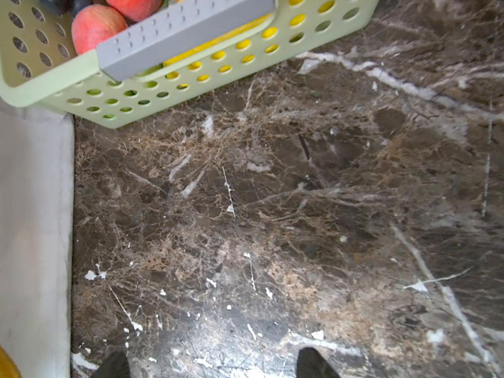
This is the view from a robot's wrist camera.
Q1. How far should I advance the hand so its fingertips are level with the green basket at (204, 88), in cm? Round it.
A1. 14

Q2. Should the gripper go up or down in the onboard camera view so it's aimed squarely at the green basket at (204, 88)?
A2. up

